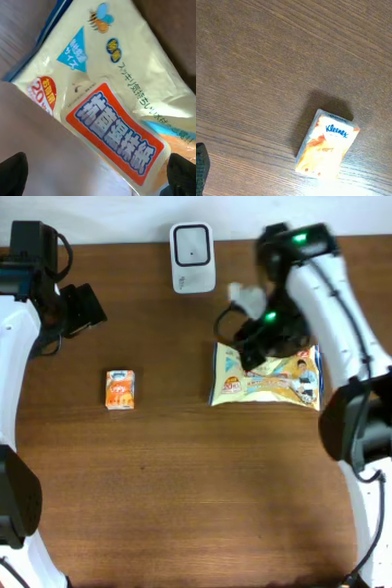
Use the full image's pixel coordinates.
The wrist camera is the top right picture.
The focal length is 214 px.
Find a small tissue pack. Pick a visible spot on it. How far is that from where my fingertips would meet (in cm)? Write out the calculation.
Where the fingertips would meet: at (313, 153), depth ≈ 9.5 cm
Small tissue pack: at (327, 143), depth ≈ 24.0 cm
Ahead = object depth − fingertip depth = 24.0 − 9.5 = 14.5 cm
Right of the fingertips ≈ 1.5 cm
Down from the fingertips ≈ 4.0 cm
Total distance = √(ahead² + right² + down²) = √(14.5² + 1.5² + 4.0²) = 15.1 cm
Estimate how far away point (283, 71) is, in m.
0.252
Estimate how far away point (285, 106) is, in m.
0.259
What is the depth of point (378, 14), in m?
0.259
